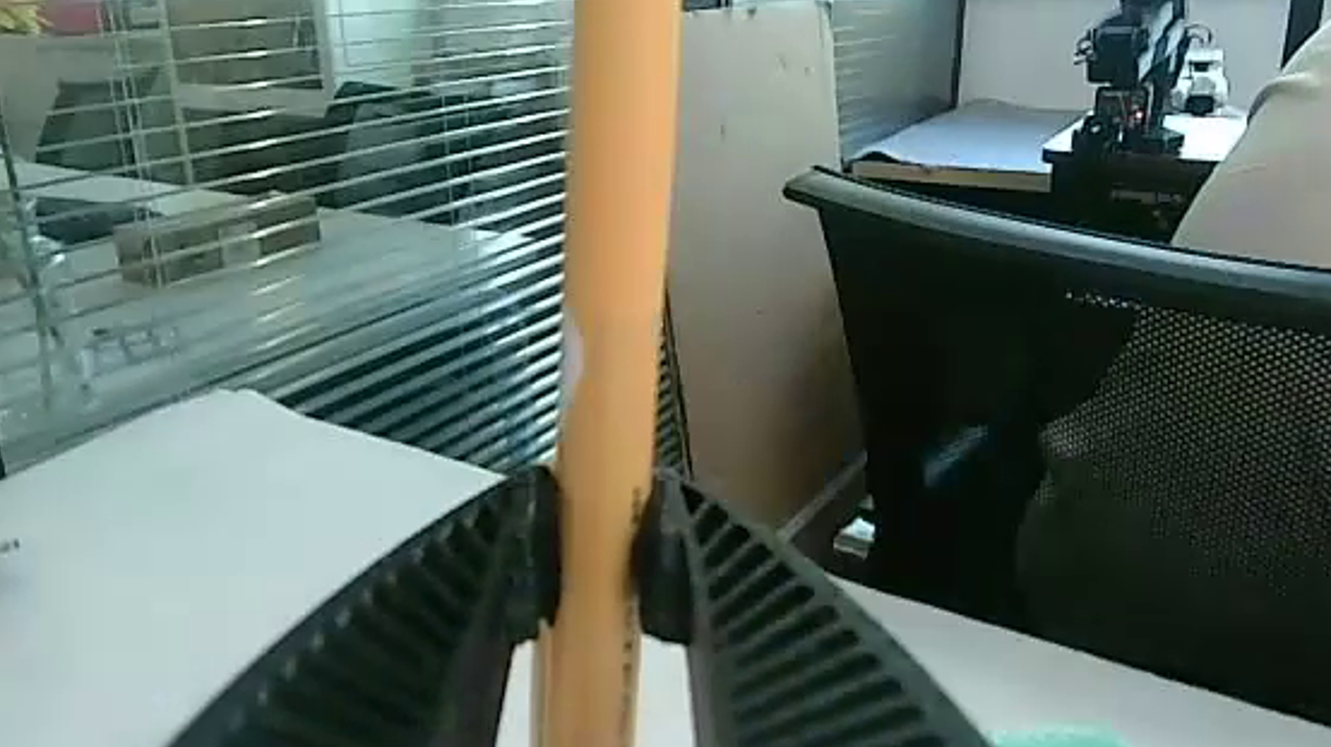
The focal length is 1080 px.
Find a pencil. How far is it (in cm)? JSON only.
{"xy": [621, 3], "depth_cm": 12.2}
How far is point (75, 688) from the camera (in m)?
0.482
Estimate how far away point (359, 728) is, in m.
0.092
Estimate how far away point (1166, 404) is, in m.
0.570
